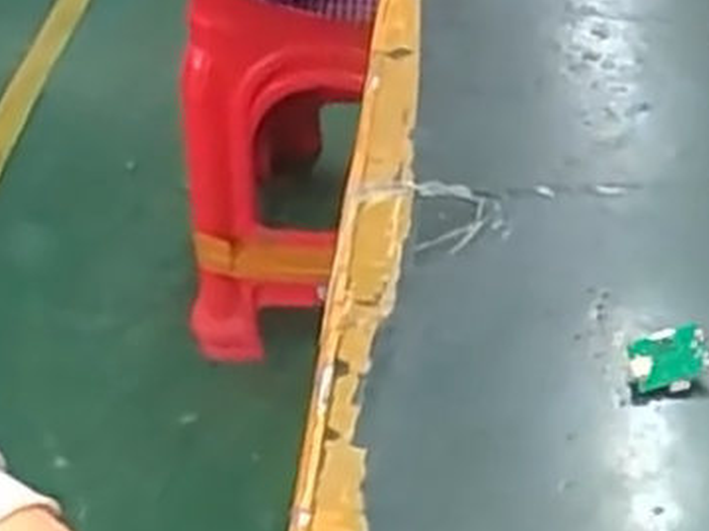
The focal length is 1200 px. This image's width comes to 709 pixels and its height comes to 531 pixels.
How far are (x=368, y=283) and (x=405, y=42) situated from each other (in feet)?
0.549

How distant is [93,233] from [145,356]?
163 mm

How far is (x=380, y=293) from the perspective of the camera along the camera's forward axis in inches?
20.05

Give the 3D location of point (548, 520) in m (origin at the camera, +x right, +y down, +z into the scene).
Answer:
(0.067, 0.088, 0.420)

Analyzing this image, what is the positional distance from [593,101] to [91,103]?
4.432 feet

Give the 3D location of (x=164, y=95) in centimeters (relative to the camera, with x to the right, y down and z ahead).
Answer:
(-25.5, -24.0, 176.1)

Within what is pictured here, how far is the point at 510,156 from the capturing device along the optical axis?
546 millimetres

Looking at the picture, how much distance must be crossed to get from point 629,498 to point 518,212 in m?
0.156

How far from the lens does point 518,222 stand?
1.744 feet

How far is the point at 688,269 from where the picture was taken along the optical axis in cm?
49.5

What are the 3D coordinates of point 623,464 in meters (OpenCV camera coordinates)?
(0.097, 0.073, 0.432)

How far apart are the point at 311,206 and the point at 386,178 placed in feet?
3.447

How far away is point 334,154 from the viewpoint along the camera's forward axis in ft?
5.150

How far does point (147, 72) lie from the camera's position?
5.829 feet

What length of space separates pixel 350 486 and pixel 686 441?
0.401ft

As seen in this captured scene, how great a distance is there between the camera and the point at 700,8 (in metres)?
0.615

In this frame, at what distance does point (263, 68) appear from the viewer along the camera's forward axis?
1171 mm

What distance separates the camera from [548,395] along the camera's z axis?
0.459 metres
